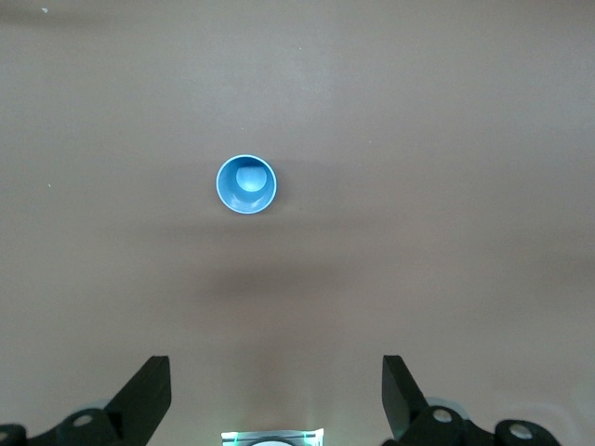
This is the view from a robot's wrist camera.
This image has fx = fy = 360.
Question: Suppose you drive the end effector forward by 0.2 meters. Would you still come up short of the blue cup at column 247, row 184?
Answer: Yes.

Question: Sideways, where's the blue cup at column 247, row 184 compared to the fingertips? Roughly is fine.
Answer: For the blue cup at column 247, row 184: 3 inches left.

